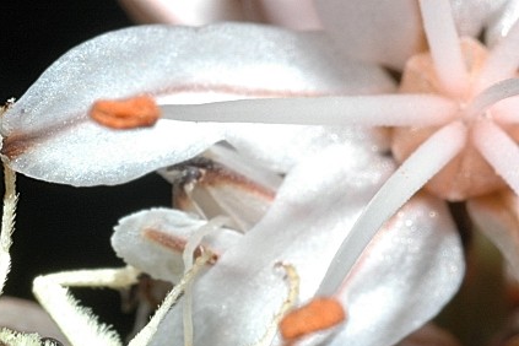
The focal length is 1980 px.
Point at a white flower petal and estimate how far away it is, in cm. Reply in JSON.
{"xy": [177, 79], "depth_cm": 5.6}
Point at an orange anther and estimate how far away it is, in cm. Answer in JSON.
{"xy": [125, 112], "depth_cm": 5.4}
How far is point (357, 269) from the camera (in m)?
0.055
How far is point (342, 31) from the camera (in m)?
0.055
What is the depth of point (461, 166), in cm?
5.5
